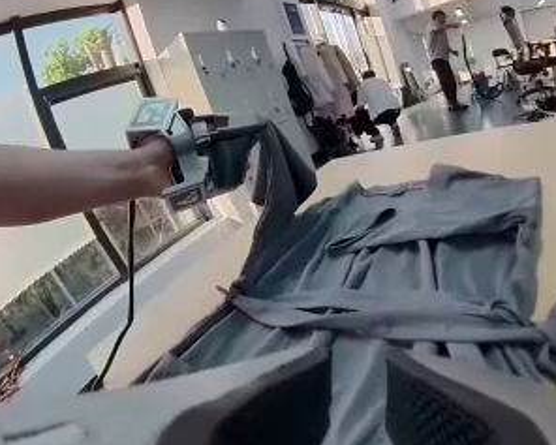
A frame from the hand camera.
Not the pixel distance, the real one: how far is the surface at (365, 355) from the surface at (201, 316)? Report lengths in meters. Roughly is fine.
0.30 meters
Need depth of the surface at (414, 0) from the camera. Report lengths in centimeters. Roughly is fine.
493 centimeters
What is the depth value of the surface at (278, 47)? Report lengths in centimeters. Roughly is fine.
313 centimeters
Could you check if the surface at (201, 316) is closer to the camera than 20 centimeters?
No
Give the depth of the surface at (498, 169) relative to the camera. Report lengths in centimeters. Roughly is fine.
44 centimeters
